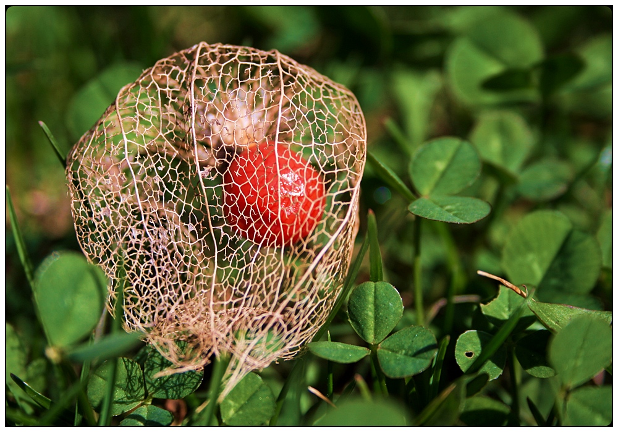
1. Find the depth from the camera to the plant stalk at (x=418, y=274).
Roughly 0.101 m
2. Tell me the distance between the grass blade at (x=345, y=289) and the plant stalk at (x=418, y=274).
Roughly 0.017 m
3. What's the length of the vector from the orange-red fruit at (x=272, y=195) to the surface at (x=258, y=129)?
Roughly 0.009 m
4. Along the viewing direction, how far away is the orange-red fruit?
Roughly 0.086 m
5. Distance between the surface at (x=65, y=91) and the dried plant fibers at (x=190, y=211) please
Roughly 0.065 m
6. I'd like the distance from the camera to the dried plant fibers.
Roughly 0.088 m
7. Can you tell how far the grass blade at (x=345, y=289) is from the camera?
Roughly 0.087 m
